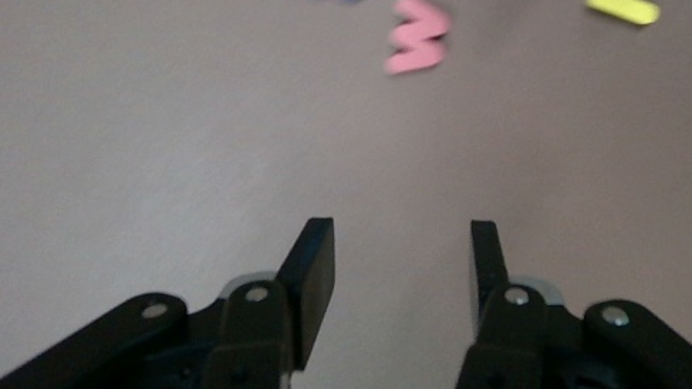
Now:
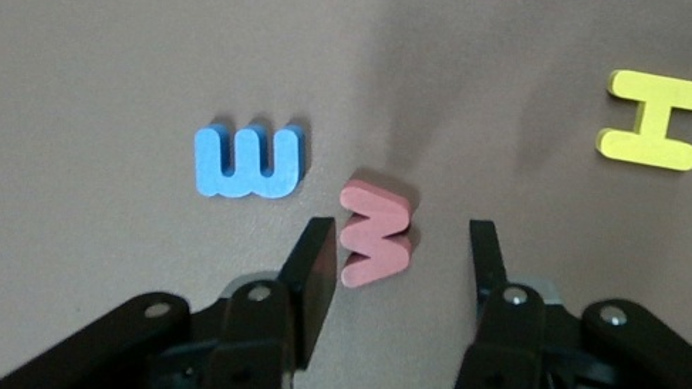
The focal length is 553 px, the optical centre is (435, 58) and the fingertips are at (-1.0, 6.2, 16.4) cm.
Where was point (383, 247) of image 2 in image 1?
[424, 45]
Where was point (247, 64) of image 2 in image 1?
out of view
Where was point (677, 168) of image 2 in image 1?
[641, 21]
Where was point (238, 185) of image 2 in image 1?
out of view
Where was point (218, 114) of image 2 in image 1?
out of view
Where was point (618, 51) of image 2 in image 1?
out of view
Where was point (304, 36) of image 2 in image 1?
out of view
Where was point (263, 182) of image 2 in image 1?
out of view
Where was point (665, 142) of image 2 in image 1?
[637, 2]
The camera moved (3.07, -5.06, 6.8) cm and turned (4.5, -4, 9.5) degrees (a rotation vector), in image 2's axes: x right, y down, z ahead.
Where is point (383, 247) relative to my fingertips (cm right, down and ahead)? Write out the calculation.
Match in image 1: (424, 45)
Lens distortion: small
Without the rotation = (424, 45) rotated by (-4.5, 4, -9.5) degrees = (464, 87)
Parallax in y = 87 − 247 = -160 px
Pixels from centre = 87 − 58 = 29 px
Depth = (focal length × move down − pixels from centre × move ahead) / parallax = (553 × (-5.06) − 29 × 6.8) / (-160) = (-2798.18 − 197.2) / (-160) = -2995.38 / (-160) = 18.7 cm
Right of the camera = (x − centre x) × depth / focal length = (383 − 435) × 18.7 / 553 = -1.8 cm
Down from the camera = (y − centre y) × depth / focal length = (247 − 58) × 18.7 / 553 = 6.4 cm
Offset = (right, down, depth) − fingertips = (-1.8, 6.4, 18.7) − (-1.0, 6.2, 16.4) = (-0.8, 0.2, 2.3) cm
Between the fingers? no
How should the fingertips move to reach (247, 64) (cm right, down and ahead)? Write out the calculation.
Match in image 1: out of view, so can't triangulate
Depth by eye ≈ 19.4 cm
Right of the camera = (x − centre x) × depth / focal length = (247 − 435) × 19.4 / 553 = -6.6 cm
Down from the camera = (y − centre y) × depth / focal length = (64 − 58) × 19.4 / 553 = 0.2 cm
Offset = (right, down, depth) − fingertips = (-6.6, 0.2, 19.4) − (-1.0, 6.2, 16.4) = (-5.6, -6.0, 3.0) cm
Between the fingers? no
